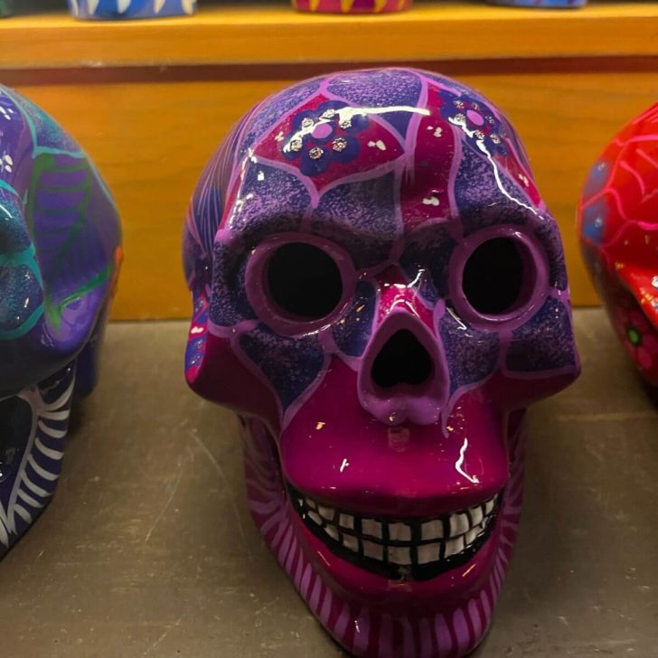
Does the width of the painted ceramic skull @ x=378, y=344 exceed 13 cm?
Nope.

